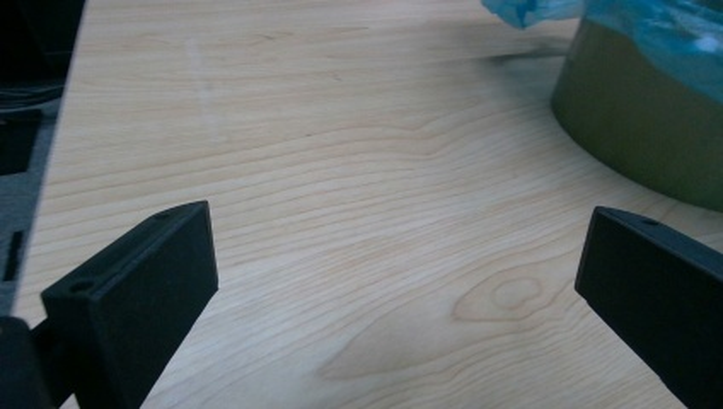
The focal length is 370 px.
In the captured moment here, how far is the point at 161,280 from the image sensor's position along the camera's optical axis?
0.070 m

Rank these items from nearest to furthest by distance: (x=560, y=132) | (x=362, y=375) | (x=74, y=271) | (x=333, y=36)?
1. (x=74, y=271)
2. (x=362, y=375)
3. (x=560, y=132)
4. (x=333, y=36)

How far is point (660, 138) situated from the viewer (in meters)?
0.196

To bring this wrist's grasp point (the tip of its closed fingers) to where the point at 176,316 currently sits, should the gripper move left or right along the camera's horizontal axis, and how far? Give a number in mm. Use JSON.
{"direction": "left", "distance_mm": 49}

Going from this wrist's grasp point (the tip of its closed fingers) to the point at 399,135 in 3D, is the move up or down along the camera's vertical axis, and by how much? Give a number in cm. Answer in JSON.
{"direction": "up", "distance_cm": 4.9}

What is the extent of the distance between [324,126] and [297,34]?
139 mm

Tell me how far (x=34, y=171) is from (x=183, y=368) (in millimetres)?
1146

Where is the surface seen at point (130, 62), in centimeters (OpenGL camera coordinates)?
(-16.7, 10.3, -26.6)

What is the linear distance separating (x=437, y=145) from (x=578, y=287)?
0.474 ft

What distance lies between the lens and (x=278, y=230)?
171 millimetres

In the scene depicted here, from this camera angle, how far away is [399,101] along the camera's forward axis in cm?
25.7

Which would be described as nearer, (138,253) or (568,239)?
(138,253)

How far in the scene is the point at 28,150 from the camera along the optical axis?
1.002m

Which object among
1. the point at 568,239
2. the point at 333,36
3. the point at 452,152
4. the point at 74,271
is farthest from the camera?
the point at 333,36

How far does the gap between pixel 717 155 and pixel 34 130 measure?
1.438m

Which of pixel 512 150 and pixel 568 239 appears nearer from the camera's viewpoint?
pixel 568 239

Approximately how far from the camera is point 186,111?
230 mm

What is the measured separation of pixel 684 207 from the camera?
0.203 m

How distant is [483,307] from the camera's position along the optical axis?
151 millimetres

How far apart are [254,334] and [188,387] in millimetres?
26

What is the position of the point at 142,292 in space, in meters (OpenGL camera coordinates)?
(-0.038, -0.015, -0.064)

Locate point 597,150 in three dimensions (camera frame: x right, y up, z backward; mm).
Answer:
(147, 33, -226)

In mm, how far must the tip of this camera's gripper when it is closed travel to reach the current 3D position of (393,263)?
54

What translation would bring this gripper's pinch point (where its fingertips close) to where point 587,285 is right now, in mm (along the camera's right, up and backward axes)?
(45, -13, 23)

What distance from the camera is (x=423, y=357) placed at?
0.135 meters

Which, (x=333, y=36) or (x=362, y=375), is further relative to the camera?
(x=333, y=36)

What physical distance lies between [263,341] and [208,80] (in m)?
0.195
